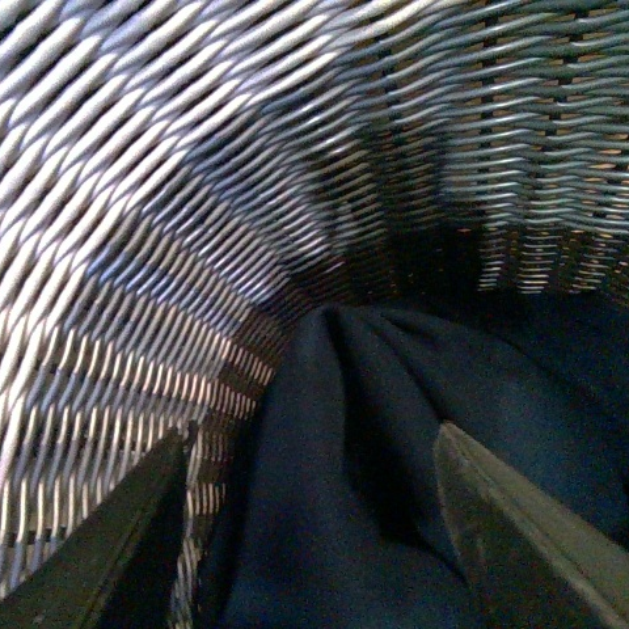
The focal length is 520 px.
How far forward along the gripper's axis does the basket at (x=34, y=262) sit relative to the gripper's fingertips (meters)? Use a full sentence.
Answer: For the fingertips to be even with the basket at (x=34, y=262), the arm must advance 0.106m.
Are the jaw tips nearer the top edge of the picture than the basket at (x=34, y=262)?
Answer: No.
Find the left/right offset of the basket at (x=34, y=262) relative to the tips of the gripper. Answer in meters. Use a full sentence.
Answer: The horizontal offset in the image from the tool tip to the basket at (x=34, y=262) is 0.092m to the left.
